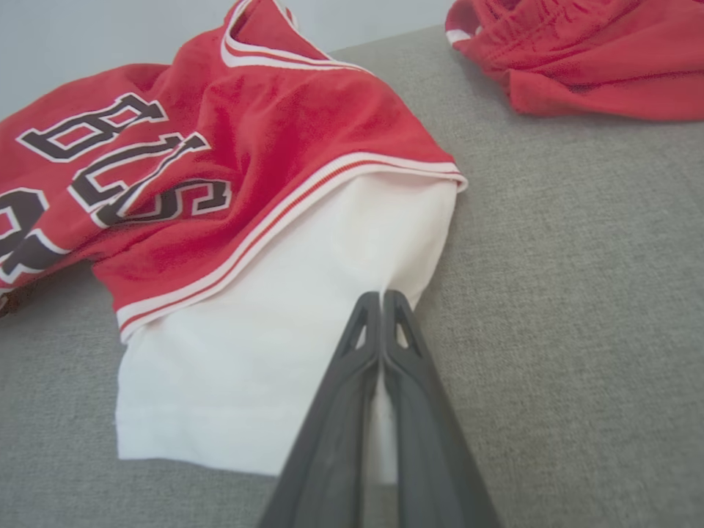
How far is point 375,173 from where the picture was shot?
0.15 m

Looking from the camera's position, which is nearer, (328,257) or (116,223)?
(328,257)

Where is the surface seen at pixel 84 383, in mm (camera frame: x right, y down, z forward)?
(-119, 53, 165)

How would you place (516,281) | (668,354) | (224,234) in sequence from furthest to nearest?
1. (224,234)
2. (516,281)
3. (668,354)

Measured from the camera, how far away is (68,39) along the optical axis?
0.52 meters

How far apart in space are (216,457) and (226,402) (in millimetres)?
18

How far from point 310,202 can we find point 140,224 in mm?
87

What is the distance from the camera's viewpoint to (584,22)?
16.3 cm

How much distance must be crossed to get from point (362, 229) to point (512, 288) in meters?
0.06

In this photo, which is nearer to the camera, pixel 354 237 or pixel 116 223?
pixel 354 237

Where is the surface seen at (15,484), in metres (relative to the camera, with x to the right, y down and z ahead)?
(-0.137, 0.089, 0.145)

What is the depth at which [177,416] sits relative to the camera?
13.1cm

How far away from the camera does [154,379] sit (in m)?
0.14

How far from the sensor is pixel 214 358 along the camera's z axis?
0.14 meters

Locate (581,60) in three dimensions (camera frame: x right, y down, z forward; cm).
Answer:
(11.0, -9.8, 16.4)

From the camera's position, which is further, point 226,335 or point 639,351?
point 226,335

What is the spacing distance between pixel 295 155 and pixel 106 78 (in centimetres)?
16.4

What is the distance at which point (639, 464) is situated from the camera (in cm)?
8.4

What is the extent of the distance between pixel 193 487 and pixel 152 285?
3.35 inches

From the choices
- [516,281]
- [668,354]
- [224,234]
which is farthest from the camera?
[224,234]

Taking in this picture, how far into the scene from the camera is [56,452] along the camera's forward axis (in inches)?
5.81

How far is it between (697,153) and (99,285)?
0.30 m

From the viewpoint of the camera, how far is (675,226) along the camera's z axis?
12.3 cm
